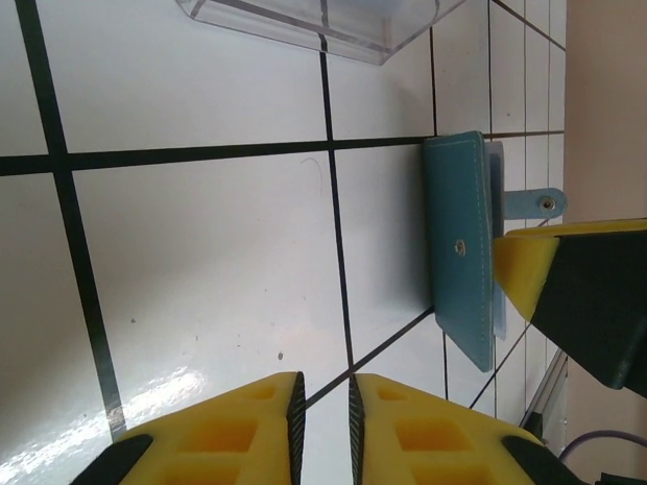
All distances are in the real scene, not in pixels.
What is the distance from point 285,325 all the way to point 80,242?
7.7 centimetres

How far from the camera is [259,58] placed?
136 millimetres

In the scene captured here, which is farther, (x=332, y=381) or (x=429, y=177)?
(x=429, y=177)

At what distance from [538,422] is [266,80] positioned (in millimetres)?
498

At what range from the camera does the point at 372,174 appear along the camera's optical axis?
0.191m

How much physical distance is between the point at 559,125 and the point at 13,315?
0.578m

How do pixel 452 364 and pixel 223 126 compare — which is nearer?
pixel 223 126

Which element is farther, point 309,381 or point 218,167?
point 309,381

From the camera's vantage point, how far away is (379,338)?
204 millimetres

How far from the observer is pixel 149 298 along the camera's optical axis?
0.364ft

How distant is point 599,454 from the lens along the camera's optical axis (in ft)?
2.116

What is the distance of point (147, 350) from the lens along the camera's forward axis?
0.365ft

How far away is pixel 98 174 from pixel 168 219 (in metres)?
0.021

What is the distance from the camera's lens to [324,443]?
17.4cm

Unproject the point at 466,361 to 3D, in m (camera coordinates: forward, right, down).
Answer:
(0.299, 0.104, 0.087)

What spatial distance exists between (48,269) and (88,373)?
0.027 m

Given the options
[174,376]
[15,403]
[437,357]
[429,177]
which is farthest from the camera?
[437,357]

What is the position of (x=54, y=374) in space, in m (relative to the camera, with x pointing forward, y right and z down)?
(0.094, -0.062, 0.031)

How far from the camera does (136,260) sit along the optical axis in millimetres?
108

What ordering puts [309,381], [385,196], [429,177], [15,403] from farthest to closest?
[429,177]
[385,196]
[309,381]
[15,403]

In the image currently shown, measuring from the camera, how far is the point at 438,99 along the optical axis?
0.793 feet

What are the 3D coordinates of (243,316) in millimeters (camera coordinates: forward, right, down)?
(136, -26, 25)

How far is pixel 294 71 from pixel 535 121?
1.174 feet
